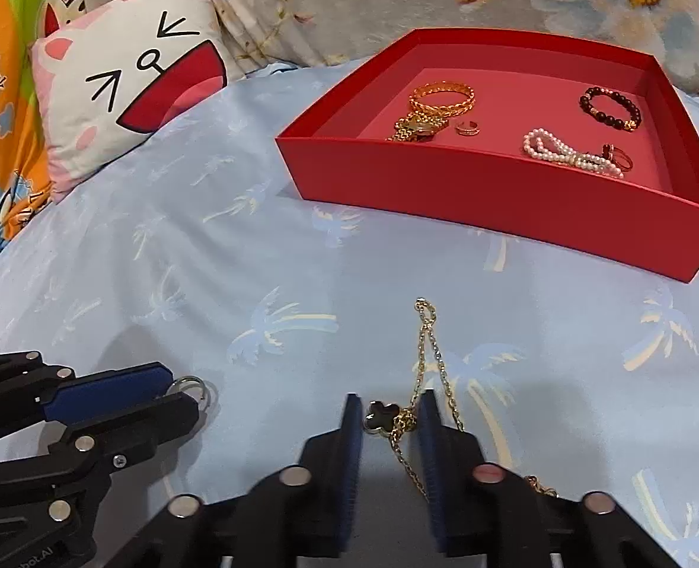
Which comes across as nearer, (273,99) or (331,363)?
(331,363)

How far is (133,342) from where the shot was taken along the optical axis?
6.99 inches

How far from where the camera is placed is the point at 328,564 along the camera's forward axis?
0.296ft

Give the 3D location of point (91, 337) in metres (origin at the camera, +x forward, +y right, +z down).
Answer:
(0.190, -0.166, 0.029)

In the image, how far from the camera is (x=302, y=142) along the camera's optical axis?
0.194 meters

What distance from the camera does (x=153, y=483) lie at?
11.9 centimetres

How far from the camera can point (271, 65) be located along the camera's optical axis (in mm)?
537

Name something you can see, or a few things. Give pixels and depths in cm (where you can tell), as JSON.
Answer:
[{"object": "white cartoon pillow", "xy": [140, 89], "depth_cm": 42.8}, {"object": "dark clover charm", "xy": [381, 417], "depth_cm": 12.3}, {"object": "thin gold chain", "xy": [425, 335]}]

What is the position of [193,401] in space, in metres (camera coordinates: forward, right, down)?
(0.124, -0.060, 0.042)

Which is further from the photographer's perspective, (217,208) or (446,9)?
(446,9)

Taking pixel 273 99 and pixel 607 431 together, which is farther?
pixel 273 99

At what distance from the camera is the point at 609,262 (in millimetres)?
148

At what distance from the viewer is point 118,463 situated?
0.300ft

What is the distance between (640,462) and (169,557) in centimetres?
14.1

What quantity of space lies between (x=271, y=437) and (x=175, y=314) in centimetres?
9.8

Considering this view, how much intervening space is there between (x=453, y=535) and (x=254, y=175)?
27.8cm

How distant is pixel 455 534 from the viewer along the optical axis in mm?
59

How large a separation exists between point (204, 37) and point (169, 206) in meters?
0.383
